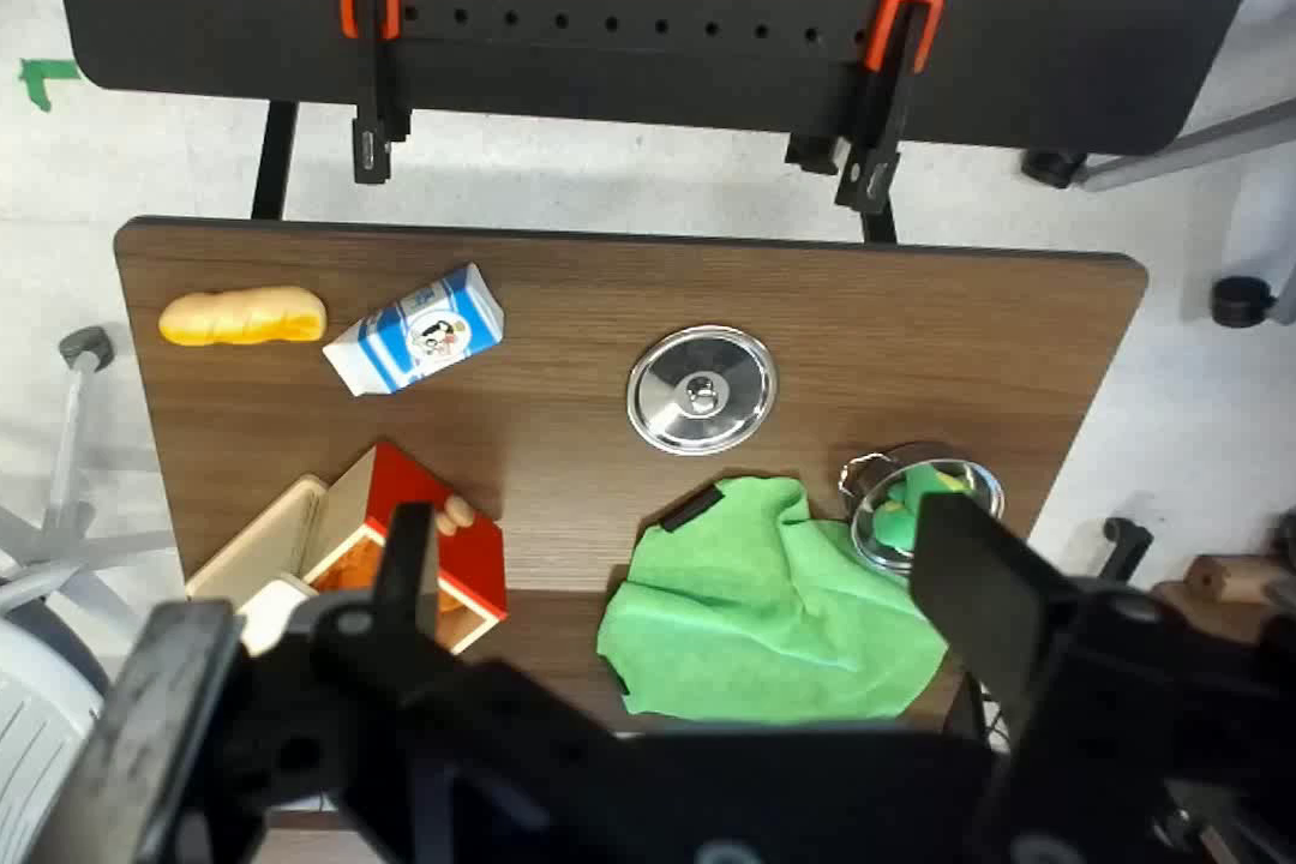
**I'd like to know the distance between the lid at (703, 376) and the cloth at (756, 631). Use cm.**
They're about 22.3 centimetres apart.

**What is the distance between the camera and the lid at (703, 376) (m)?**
That's 0.570 metres.

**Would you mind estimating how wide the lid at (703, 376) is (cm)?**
About 9.6 centimetres.

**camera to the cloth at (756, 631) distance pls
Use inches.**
26.5 inches, roughly.

